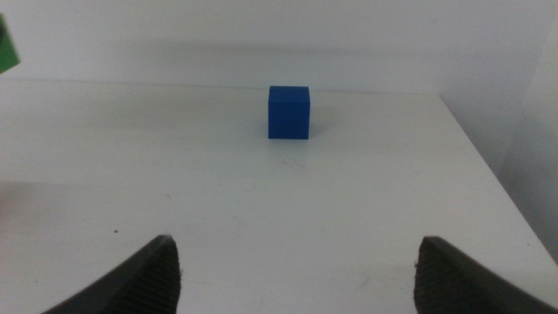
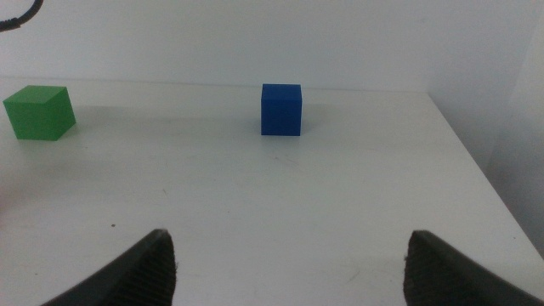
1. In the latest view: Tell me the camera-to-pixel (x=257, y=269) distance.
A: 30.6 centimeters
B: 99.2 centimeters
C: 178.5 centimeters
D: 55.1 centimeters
A
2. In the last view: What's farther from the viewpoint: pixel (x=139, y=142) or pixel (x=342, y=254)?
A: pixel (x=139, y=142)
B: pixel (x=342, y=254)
A
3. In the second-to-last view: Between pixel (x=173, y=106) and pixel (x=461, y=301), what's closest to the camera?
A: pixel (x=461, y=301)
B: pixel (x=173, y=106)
A
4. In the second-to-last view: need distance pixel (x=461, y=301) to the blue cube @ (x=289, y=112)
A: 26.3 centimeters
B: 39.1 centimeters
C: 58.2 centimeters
B
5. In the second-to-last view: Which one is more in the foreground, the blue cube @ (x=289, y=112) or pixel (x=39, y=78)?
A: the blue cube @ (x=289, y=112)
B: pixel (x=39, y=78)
A
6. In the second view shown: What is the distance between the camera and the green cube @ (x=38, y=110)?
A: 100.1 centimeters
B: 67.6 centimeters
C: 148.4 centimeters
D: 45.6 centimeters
D
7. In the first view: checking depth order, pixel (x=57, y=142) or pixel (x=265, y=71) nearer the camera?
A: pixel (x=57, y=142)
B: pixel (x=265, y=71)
A
